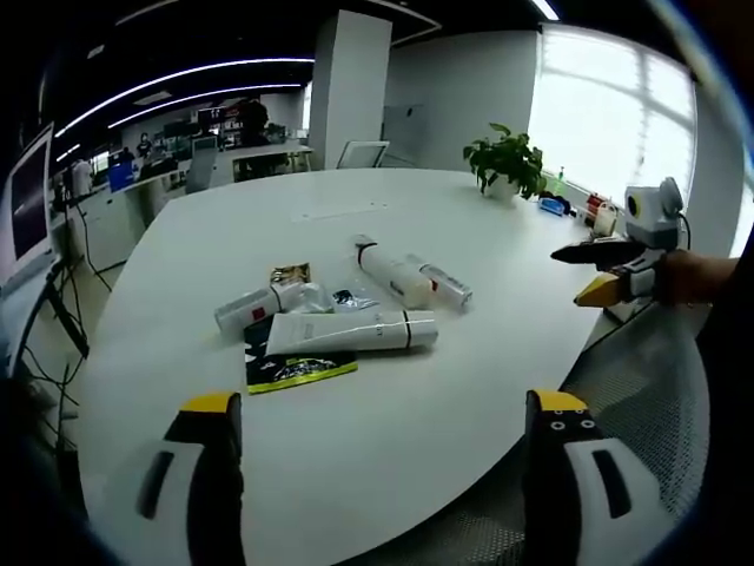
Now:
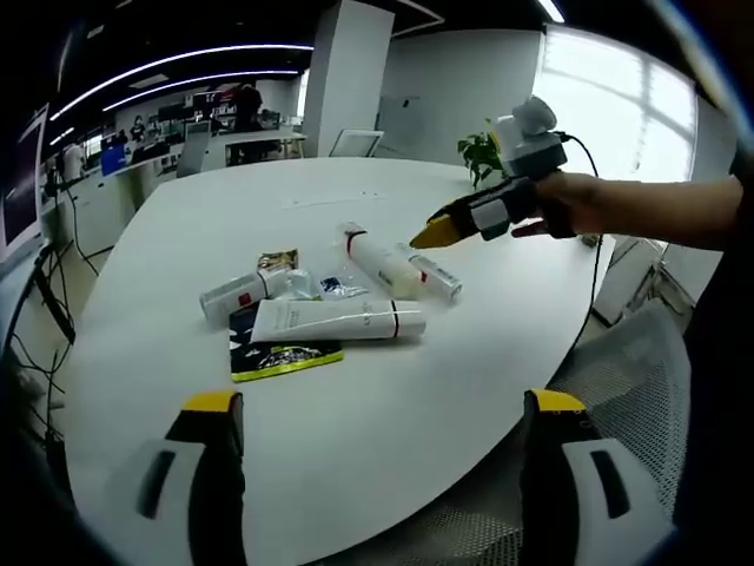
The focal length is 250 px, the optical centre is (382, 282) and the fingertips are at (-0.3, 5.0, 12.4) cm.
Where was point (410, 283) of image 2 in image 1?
[421, 293]
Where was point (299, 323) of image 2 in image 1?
[313, 335]
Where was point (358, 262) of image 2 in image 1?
[370, 274]
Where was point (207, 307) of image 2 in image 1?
[222, 321]
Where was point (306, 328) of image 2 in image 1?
[320, 340]
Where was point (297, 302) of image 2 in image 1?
[310, 315]
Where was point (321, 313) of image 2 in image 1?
[334, 325]
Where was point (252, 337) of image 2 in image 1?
[267, 350]
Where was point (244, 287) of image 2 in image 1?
[257, 301]
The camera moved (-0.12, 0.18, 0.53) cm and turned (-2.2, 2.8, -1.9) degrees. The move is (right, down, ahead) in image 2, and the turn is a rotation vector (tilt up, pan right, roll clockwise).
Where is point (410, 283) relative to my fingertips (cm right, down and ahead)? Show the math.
Match in image 1: (421, 293)
Lens distortion: small
Without the rotation = (421, 293) rotated by (2.2, -2.8, 1.9) degrees = (408, 284)
Shift in x = 408 − 410 = -2 px, too small to triangulate
Depth ≈ 32.7 cm
Right of the camera = (x − centre x) × depth / focal length = (410 − 382) × 32.7 / 250 = 3.7 cm
Down from the camera = (y − centre y) × depth / focal length = (283 − 282) × 32.7 / 250 = 0.1 cm
From the fingertips = (right, down, depth) − fingertips = (3.7, 0.1, 32.7) − (-0.3, 5.0, 12.4) = (4.0, -4.9, 20.3) cm
If I closed now, would that point be between the fingertips? no
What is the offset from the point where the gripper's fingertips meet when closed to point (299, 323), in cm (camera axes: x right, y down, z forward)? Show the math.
Match in image 1: (313, 335)
Lens distortion: small
Without the rotation = (313, 335) rotated by (2.2, -2.8, 1.9) degrees = (299, 323)
Shift in x = 299 − 299 = 0 px, too small to triangulate
Depth ≈ 24.8 cm
Right of the camera ≈ -8.6 cm
Down from the camera ≈ 4.3 cm
From the fingertips = (right, down, depth) − fingertips = (-8.6, 4.3, 24.8) − (-0.3, 5.0, 12.4) = (-8.3, -0.7, 12.4) cm
If I closed now, would that point be between the fingertips? no
